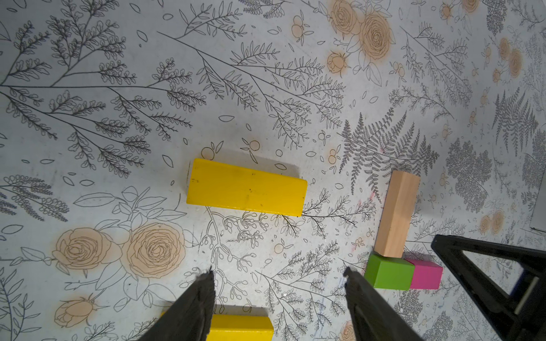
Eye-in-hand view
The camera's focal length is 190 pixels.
With the gripper opened to 0.61 inches, will the yellow block at (226,186) fit between the fingers?
=> no
Estimate the physical length of the yellow block at (226,186) from the picture. [inches] A rough figure will do.
=> ~3 inches
is the green block at (389,272) thinner than 2 inches across
=> yes
